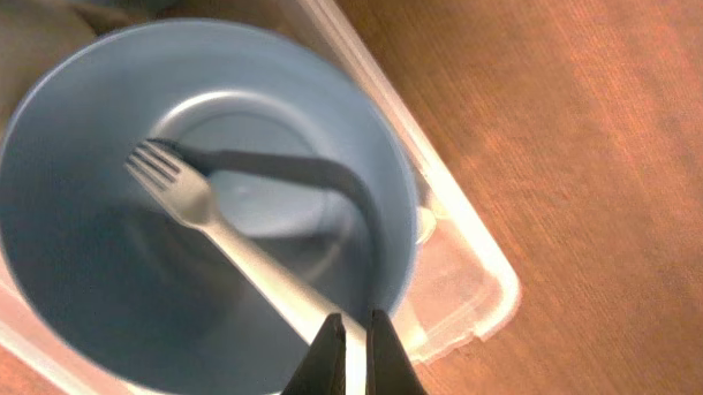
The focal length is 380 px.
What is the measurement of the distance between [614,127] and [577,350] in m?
0.180

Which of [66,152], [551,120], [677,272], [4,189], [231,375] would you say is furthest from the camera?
[677,272]

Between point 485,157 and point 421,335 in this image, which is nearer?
point 421,335

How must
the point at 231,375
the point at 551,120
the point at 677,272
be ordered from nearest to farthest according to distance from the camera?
the point at 231,375
the point at 551,120
the point at 677,272

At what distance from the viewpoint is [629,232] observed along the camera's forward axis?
0.280 metres

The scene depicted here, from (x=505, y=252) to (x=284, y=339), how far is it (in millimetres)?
170

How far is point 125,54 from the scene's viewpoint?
14.1cm

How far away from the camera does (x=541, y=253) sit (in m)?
0.278

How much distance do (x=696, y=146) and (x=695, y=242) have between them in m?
0.076

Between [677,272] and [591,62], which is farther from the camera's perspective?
[677,272]

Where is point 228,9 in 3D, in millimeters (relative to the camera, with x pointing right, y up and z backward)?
(-71, 108, -213)

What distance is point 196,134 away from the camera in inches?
7.83

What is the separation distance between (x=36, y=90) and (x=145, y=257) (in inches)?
3.96

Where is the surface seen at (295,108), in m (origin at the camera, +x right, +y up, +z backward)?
(-0.029, 0.046, -0.193)

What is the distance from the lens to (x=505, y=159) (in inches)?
10.07

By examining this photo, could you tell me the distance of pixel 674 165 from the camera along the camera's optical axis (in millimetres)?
269

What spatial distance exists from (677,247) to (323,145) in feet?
0.940

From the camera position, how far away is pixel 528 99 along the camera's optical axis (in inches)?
9.67

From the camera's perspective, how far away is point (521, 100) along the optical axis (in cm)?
24.5

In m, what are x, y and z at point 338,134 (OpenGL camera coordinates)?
(-0.007, 0.032, -0.189)

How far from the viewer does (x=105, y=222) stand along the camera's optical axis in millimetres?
187

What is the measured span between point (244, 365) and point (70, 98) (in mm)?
146

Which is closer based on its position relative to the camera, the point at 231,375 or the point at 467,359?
the point at 231,375
